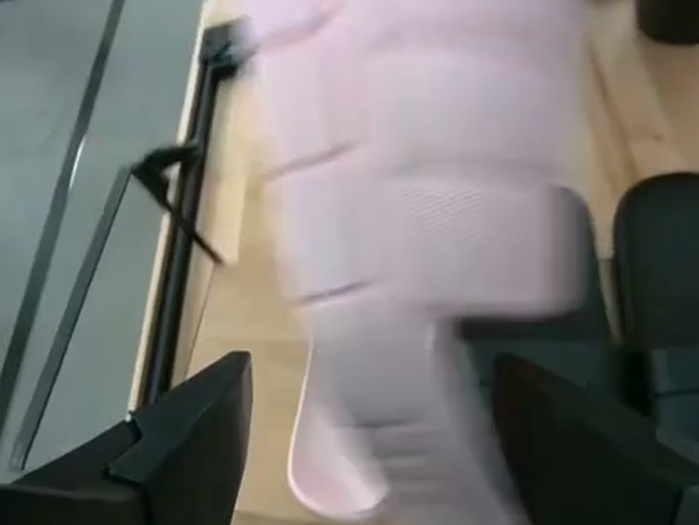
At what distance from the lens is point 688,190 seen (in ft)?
1.178

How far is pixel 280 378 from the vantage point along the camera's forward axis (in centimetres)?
40.5

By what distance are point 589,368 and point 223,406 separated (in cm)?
25.2

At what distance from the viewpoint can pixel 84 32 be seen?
8.044 ft

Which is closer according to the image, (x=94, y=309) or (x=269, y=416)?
(x=269, y=416)

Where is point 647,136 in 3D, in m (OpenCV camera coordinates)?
(0.254, -0.107, 0.478)

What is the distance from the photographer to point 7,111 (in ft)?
7.630

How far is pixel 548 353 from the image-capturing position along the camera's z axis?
29.5cm

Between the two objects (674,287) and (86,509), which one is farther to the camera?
(674,287)

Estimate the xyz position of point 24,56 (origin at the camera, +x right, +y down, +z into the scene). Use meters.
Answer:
(-1.536, -0.973, 2.497)

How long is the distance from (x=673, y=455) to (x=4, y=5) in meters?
3.587

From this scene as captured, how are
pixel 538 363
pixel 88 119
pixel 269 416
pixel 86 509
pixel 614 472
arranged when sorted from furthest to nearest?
1. pixel 88 119
2. pixel 269 416
3. pixel 538 363
4. pixel 614 472
5. pixel 86 509

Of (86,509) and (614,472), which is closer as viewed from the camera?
(86,509)

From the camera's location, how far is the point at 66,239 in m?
1.847

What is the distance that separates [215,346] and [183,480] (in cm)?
38.0

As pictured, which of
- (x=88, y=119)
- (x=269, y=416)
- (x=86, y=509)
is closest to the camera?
(x=86, y=509)

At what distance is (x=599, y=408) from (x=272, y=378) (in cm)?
34.7

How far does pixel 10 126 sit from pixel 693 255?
260.9 cm

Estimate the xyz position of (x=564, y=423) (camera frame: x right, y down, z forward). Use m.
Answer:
(0.031, 0.023, 0.079)

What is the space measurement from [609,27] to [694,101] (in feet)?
0.392

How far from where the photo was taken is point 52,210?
1.930 m

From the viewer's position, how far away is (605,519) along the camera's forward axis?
0.070 metres

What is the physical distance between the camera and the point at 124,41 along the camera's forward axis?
2.333 metres
